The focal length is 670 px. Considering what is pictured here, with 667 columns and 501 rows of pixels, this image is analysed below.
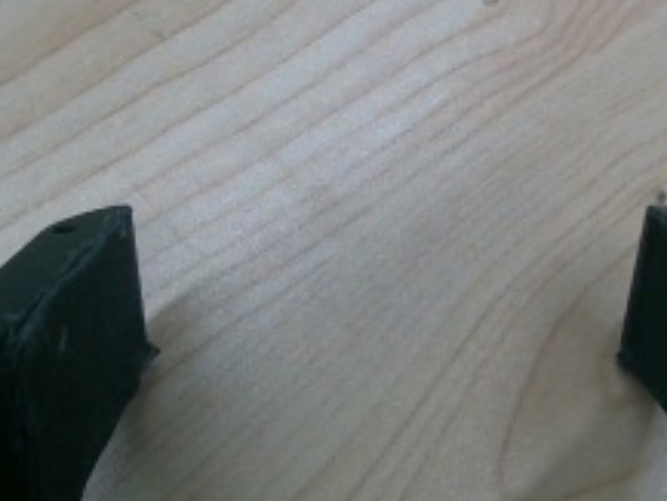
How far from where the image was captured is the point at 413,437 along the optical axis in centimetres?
10.1

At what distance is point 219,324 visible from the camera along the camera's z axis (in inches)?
4.26

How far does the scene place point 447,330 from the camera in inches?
4.24

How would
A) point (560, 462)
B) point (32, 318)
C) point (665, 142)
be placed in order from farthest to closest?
point (665, 142) > point (560, 462) > point (32, 318)

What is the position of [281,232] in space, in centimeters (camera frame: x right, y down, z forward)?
(-0.9, -0.3, 11.5)

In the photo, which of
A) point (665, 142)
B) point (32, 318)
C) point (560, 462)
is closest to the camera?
point (32, 318)

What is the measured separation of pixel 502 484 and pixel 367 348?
0.094 ft

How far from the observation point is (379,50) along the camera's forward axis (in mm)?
131

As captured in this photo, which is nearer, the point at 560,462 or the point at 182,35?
the point at 560,462

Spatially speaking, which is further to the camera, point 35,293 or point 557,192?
point 557,192

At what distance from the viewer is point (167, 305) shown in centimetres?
11.0

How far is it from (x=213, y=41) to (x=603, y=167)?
7.8 centimetres

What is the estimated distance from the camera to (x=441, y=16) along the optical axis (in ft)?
0.441

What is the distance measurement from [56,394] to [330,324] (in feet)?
0.157

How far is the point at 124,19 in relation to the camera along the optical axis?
135 millimetres

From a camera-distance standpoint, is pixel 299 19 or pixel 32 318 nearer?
pixel 32 318

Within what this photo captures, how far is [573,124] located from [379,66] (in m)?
0.038

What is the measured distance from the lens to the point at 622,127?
4.82 inches

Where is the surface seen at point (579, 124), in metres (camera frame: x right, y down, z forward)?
(0.045, -0.023, 0.123)

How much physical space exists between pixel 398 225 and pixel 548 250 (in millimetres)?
26

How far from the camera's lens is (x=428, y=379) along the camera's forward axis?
0.104m

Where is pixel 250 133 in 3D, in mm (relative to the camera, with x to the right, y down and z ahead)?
(-15, -21, 123)

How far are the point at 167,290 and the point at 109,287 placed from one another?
0.096 feet
